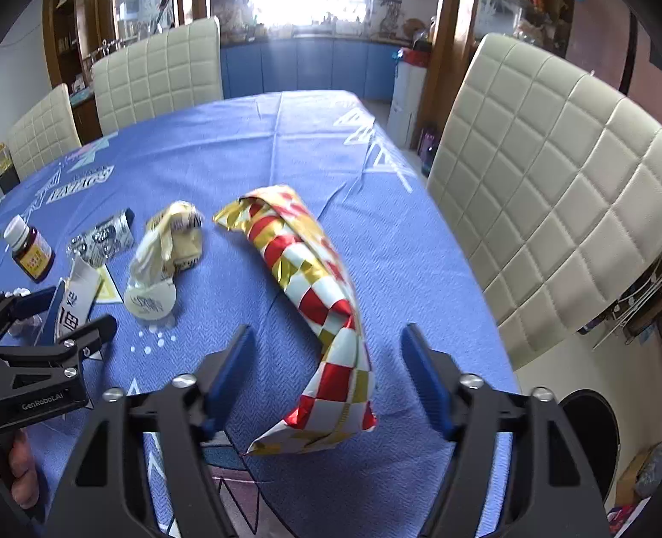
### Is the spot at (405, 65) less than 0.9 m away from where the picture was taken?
no

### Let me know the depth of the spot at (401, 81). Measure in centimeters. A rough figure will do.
153 cm

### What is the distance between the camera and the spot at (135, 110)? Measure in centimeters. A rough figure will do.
46 cm

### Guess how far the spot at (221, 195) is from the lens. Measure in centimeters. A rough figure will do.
21 cm

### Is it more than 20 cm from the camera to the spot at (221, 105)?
yes

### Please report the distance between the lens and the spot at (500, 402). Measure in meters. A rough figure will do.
0.07 m

